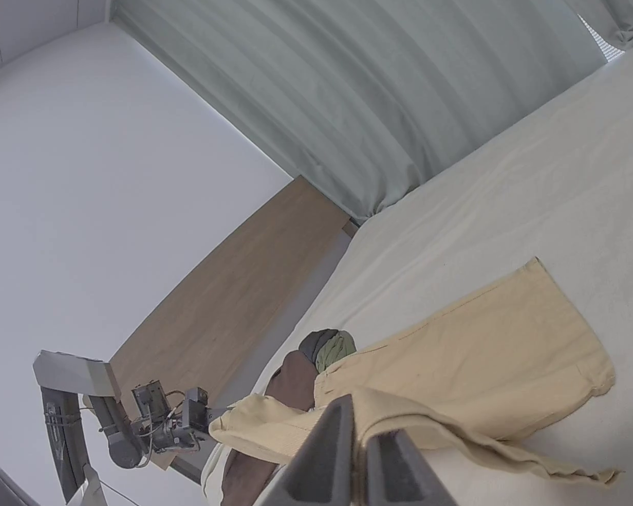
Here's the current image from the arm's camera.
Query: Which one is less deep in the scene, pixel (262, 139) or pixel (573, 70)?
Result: Pixel (573, 70)
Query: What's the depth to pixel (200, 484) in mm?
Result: 739mm
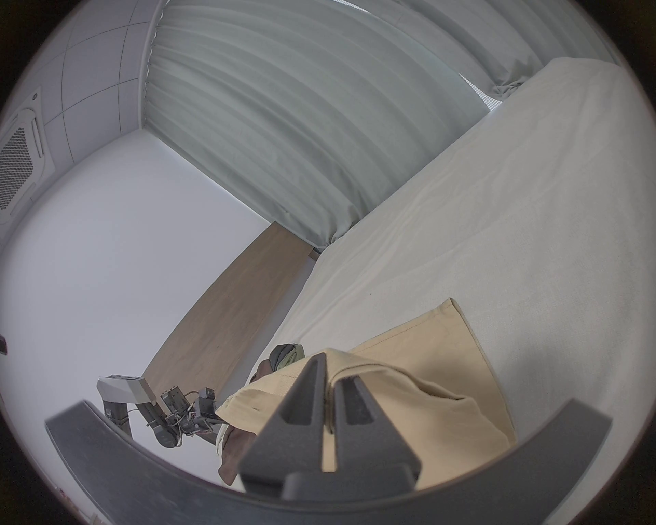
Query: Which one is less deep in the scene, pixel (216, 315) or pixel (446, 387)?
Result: Pixel (446, 387)
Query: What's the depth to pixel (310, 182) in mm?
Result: 1095mm
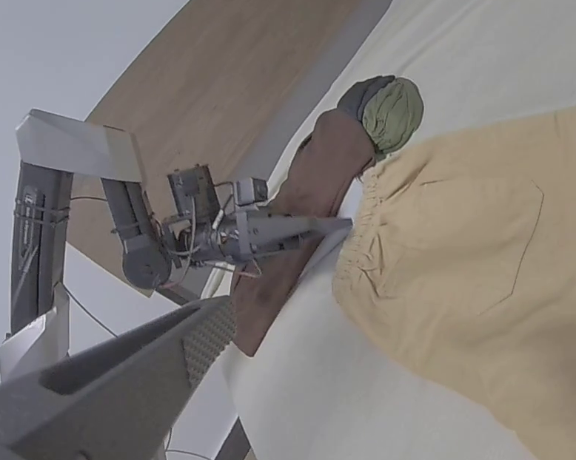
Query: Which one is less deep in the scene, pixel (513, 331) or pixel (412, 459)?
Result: Pixel (513, 331)
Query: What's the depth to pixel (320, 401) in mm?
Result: 415mm
